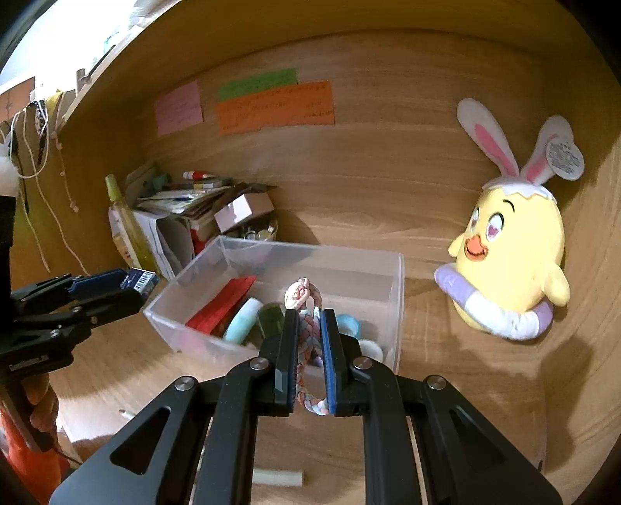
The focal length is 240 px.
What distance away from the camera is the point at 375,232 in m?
0.37

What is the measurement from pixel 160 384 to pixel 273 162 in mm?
360

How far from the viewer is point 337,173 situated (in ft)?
1.11

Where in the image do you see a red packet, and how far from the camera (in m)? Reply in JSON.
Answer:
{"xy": [223, 307], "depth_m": 0.277}

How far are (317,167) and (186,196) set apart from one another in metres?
0.21

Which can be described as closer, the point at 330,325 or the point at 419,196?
the point at 330,325

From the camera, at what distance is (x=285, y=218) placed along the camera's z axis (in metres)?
0.41

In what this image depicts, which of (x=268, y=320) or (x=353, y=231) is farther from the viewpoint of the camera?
(x=353, y=231)

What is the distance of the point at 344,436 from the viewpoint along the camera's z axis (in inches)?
6.71

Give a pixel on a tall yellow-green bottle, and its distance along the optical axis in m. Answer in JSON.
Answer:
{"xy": [126, 225], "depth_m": 0.324}

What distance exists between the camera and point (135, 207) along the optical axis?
0.37 meters

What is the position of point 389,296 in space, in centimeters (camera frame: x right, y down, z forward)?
(10.7, 4.9, 29.2)

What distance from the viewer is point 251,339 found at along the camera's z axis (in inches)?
10.15

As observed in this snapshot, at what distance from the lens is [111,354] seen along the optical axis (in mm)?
252

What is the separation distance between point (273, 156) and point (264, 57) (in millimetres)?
167

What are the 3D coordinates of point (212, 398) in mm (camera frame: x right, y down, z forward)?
(-31, 46, 65)

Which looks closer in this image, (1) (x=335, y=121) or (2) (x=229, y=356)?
(2) (x=229, y=356)

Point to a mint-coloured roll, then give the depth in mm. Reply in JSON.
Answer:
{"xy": [243, 323], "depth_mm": 258}

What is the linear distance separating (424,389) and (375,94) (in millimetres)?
320

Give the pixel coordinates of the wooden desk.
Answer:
(496, 395)

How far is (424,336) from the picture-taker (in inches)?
9.74

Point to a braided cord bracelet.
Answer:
(307,342)
